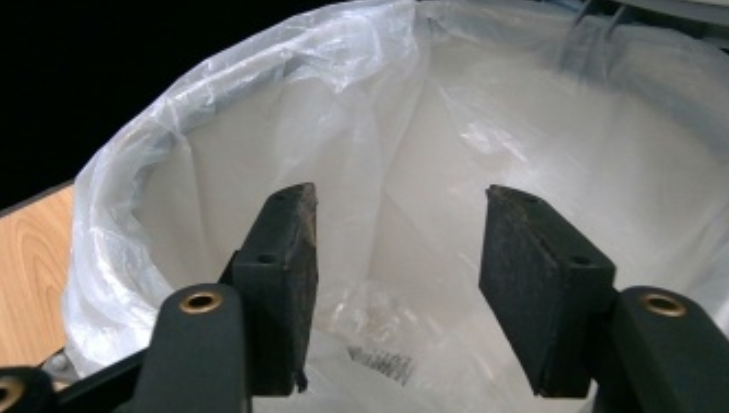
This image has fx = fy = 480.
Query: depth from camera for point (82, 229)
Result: about 13.4 centimeters
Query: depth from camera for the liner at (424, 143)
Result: about 26.5 centimeters
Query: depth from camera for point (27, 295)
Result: about 42.2 centimeters
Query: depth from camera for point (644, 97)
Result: about 18.9 centimeters
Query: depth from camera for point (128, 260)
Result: about 12.4 centimeters
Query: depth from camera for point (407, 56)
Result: about 22.7 centimeters
